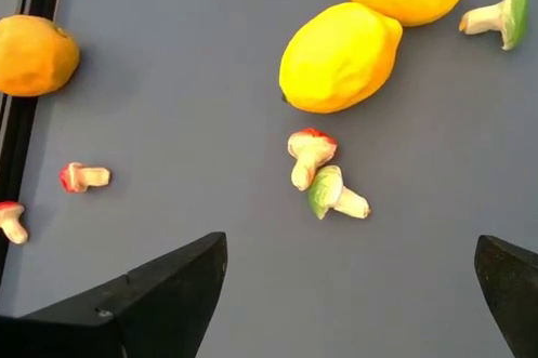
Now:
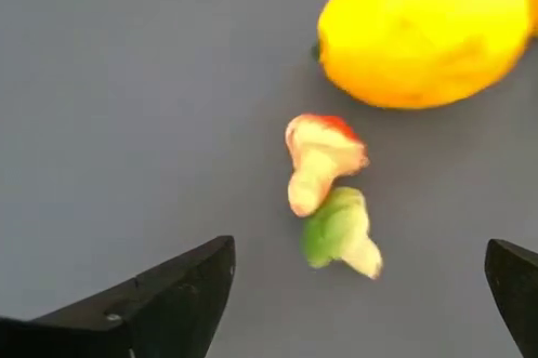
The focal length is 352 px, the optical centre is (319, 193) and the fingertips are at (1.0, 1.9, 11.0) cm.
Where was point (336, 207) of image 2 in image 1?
[319, 178]
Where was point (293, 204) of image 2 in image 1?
[296, 185]
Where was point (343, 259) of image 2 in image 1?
[336, 209]
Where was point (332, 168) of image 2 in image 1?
[314, 157]
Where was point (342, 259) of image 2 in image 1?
[336, 209]
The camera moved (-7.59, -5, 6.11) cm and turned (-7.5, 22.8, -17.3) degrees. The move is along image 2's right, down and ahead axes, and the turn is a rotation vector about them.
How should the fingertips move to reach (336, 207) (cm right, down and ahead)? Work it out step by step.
Match in image 1: (319, 178)
Lens distortion: small
With the camera's turn undone = (319, 178) rotated by (7.5, -22.8, 17.3) degrees = (185, 106)
Parallax in x = 185 − 336 = -151 px
Pixels from centre = 185 − 319 = -134 px
Depth = (focal length × move right − pixels from centre × move ahead) / parallax = (352 × (-7.59) − (-134) × 6.11) / (-151) = (-2671.68 − (-818.74)) / (-151) = -1852.94 / (-151) = 12.3 cm
Right of the camera = (x − centre x) × depth / focal length = (336 − 319) × 12.3 / 352 = 0.6 cm
Down from the camera = (y − centre y) × depth / focal length = (207 − 193) × 12.3 / 352 = 0.5 cm
From the fingertips = (right, down, depth) − fingertips = (0.6, 0.5, 12.3) − (1.0, 1.9, 11.0) = (-0.4, -1.4, 1.3) cm
Between the fingers? no
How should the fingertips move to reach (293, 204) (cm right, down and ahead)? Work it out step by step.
Match in image 1: (296, 185)
Lens distortion: small
With the camera's turn undone = (296, 185) rotated by (7.5, -22.8, 17.3) degrees = (156, 105)
Parallax in x = 156 − 293 = -137 px
Pixels from centre = 156 − 319 = -163 px
Depth = (focal length × move right − pixels from centre × move ahead) / parallax = (352 × (-7.59) − (-163) × 6.11) / (-137) = (-2671.68 − (-995.93)) / (-137) = -1675.75 / (-137) = 12.2 cm
Right of the camera = (x − centre x) × depth / focal length = (293 − 319) × 12.2 / 352 = -0.9 cm
Down from the camera = (y − centre y) × depth / focal length = (204 − 193) × 12.2 / 352 = 0.4 cm
From the fingertips = (right, down, depth) − fingertips = (-0.9, 0.4, 12.2) − (1.0, 1.9, 11.0) = (-1.9, -1.5, 1.2) cm
Between the fingers? no
